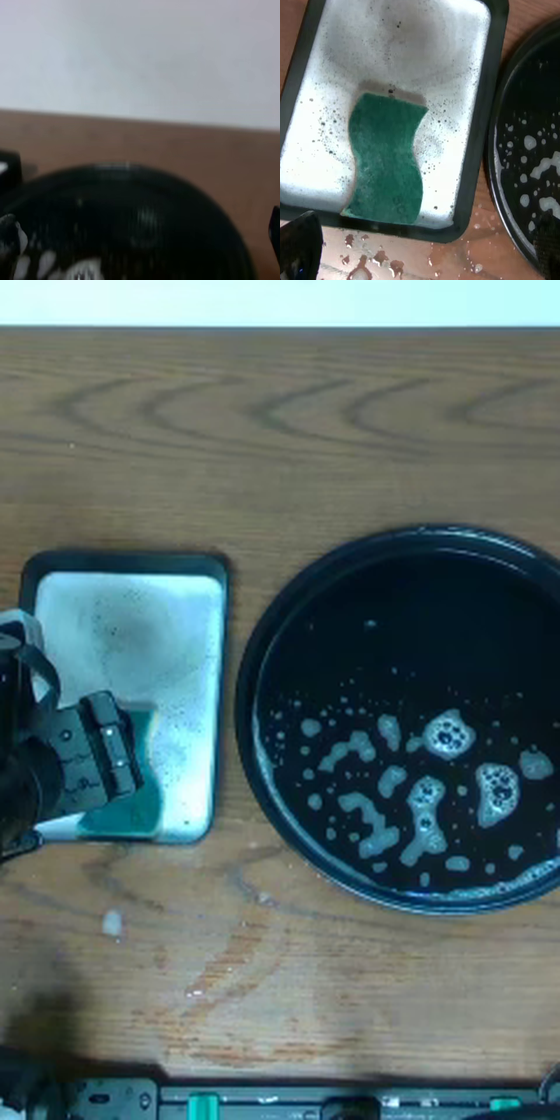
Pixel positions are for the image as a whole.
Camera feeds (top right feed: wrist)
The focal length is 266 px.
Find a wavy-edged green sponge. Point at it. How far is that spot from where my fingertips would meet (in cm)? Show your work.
Where the fingertips would meet: pixel (425, 227), depth ~ 9.5 cm
Wavy-edged green sponge: pixel (384, 162), depth ~ 24.2 cm
Forward = object depth - fingertip depth = 24.2 - 9.5 = 14.7 cm
Right of the fingertips ~ -3.9 cm
Down from the fingertips ~ -0.8 cm
Straight-line distance = sqrt(forward**2 + right**2 + down**2) = sqrt(14.7**2 + (-3.9)**2 + (-0.8)**2) = 15.2 cm
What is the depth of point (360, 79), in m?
0.260
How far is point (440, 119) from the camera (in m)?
0.280
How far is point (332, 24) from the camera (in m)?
0.253
